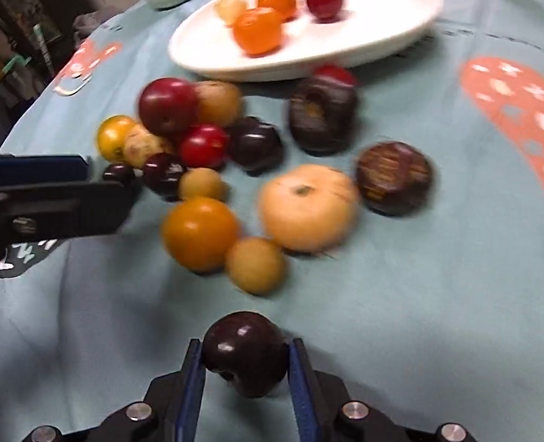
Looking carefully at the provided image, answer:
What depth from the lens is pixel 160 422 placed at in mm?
69

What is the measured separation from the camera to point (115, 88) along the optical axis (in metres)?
0.325

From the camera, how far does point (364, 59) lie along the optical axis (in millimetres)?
196

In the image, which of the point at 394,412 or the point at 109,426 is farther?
the point at 394,412

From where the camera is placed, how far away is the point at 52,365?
0.160 metres

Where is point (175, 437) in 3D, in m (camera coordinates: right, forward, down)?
(-0.023, 0.064, 0.051)

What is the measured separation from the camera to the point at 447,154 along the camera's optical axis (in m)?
0.169

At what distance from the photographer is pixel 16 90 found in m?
2.058

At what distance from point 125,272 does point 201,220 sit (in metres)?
0.071

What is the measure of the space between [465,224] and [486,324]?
0.051m

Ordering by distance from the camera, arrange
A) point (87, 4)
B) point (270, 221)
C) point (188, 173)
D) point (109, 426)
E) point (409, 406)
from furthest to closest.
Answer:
point (87, 4)
point (188, 173)
point (270, 221)
point (409, 406)
point (109, 426)

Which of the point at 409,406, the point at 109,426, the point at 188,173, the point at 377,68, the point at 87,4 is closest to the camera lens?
the point at 109,426

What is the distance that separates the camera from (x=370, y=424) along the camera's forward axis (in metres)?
0.067

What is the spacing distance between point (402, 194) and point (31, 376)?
250 mm

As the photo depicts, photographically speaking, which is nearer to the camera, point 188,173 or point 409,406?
point 409,406

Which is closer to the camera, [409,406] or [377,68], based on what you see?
[409,406]

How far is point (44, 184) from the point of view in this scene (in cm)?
8.6

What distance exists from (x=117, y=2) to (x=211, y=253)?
167.2cm

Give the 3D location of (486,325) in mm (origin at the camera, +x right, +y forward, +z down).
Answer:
(97, 119, 43)

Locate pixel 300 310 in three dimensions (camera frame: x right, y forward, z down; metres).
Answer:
(0.013, 0.147, 0.041)

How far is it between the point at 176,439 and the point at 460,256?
14.1cm

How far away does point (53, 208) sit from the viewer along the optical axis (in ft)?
0.274

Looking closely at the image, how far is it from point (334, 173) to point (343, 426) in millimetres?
107
